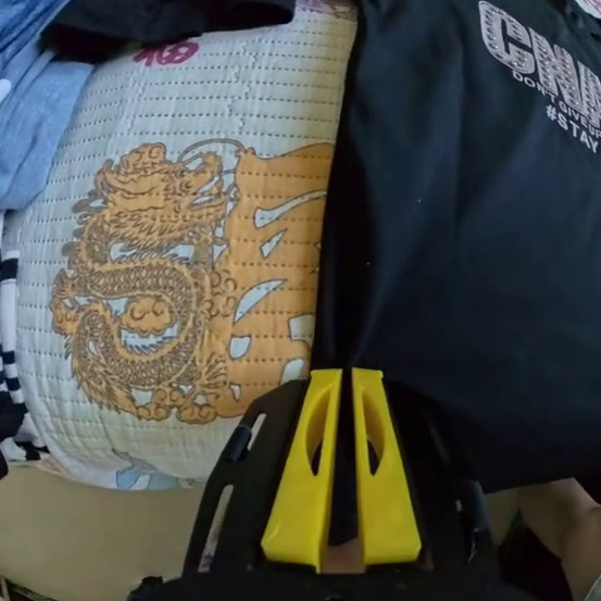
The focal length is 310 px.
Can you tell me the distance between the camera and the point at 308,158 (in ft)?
0.607

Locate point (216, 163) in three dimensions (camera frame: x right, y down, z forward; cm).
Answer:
(-5.2, -8.5, 17.9)

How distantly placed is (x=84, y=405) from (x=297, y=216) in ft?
0.581

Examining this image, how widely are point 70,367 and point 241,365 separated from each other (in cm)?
11.2

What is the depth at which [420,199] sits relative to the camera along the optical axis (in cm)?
18.0

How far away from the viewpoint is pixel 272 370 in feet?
0.575

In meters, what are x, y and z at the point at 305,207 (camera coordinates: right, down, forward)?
(0.002, -0.057, 0.184)

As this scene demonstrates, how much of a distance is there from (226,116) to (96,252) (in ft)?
0.375

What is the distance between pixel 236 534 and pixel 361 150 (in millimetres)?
197

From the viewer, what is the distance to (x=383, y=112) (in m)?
0.177

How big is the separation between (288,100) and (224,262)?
0.115 m

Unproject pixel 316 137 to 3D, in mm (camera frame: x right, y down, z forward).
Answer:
(8, -105, 185)

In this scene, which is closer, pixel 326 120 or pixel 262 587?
pixel 262 587

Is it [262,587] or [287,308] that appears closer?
[262,587]

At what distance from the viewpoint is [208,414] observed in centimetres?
17.1

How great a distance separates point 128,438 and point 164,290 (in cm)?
9.7

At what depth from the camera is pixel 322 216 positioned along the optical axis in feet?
0.607

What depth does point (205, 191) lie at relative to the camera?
0.178 metres

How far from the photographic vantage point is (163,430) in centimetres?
17.0

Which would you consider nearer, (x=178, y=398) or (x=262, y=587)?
(x=262, y=587)

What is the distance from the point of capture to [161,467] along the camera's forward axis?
176 mm
